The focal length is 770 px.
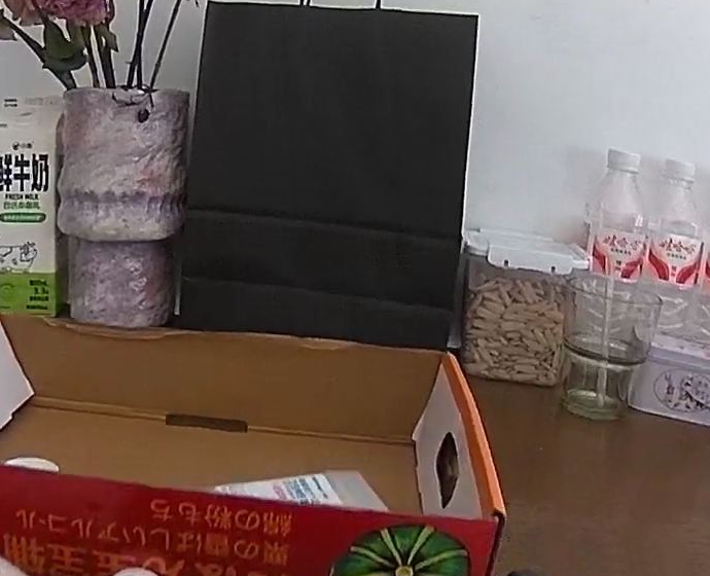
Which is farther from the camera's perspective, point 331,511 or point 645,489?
point 645,489

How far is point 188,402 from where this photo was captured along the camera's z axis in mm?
533

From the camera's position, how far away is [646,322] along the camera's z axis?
2.151 feet

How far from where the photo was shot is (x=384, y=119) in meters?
0.67

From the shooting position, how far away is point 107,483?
0.986ft

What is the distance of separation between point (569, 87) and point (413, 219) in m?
0.23

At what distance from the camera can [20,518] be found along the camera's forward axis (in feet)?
1.00

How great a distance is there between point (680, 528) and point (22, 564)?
40.1 cm

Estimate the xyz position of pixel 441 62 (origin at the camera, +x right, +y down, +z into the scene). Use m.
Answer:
(0.078, -0.197, 0.645)

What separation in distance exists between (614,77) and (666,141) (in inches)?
3.27

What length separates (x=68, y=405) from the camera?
53.1cm

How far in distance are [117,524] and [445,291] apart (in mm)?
430

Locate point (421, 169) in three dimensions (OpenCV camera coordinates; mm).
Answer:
(59, -104, 665)

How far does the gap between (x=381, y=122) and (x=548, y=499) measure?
13.95 inches

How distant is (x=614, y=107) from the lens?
74.2 centimetres

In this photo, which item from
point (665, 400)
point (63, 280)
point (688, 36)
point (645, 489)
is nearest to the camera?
point (645, 489)

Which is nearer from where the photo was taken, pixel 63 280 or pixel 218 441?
pixel 218 441

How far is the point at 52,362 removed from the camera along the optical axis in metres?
0.53

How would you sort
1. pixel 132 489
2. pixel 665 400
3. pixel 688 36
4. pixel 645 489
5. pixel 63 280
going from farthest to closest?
1. pixel 63 280
2. pixel 688 36
3. pixel 665 400
4. pixel 645 489
5. pixel 132 489

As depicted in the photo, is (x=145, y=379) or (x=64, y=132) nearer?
(x=145, y=379)

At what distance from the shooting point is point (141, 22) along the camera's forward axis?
2.127 feet

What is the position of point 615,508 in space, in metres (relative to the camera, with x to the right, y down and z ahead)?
(0.178, 0.141, 0.477)

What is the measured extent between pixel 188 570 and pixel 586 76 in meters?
0.63
